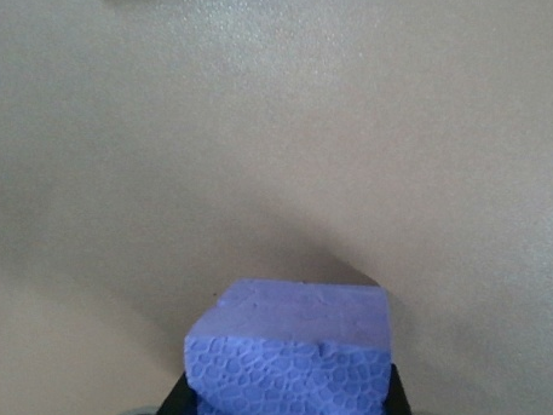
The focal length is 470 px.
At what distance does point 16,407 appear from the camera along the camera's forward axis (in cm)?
22.0

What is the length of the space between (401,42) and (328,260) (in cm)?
8.5

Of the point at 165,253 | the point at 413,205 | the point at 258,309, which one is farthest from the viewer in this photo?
the point at 165,253

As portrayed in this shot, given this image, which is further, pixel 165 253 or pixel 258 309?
pixel 165 253

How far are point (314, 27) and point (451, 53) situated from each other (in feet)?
0.166

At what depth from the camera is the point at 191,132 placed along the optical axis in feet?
0.613

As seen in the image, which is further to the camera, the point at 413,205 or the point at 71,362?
the point at 71,362

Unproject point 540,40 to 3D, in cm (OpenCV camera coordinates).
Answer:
(9.2, -5.9, 15.7)

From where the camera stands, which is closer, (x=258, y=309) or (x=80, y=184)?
(x=258, y=309)

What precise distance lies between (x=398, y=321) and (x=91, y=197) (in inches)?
5.27

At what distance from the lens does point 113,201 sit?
19.7cm

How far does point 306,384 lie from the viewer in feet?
0.419

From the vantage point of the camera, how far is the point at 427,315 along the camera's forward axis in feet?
0.583

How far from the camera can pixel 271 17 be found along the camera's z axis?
6.89 inches

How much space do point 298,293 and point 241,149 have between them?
0.195ft

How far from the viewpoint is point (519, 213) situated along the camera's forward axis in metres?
0.166

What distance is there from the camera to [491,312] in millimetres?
173

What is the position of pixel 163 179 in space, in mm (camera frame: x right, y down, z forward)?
(-44, -11, 192)

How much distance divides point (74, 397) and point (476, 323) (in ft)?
0.577

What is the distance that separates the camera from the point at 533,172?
163 millimetres

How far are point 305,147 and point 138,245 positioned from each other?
0.080 m

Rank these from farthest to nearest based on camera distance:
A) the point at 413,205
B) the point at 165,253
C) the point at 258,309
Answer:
1. the point at 165,253
2. the point at 413,205
3. the point at 258,309

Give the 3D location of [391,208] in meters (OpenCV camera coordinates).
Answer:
(0.044, 0.000, 0.175)
